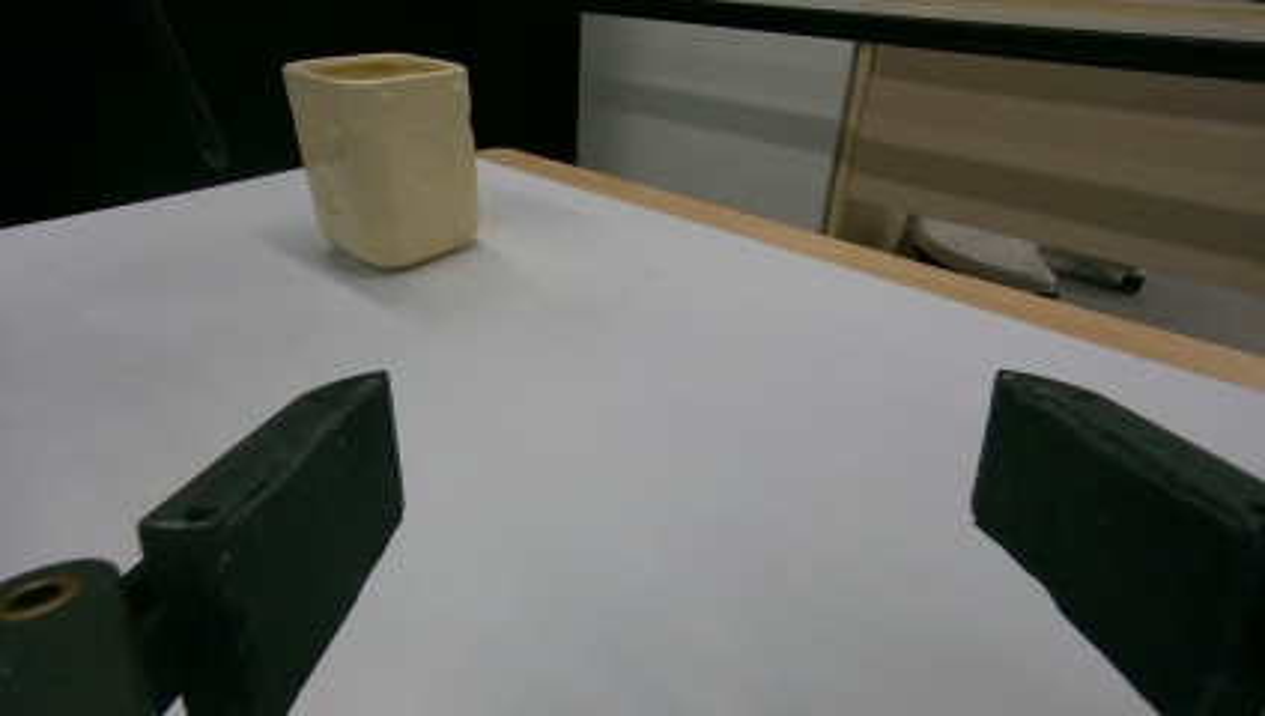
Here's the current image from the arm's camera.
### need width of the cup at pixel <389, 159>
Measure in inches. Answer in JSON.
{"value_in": 3.9}

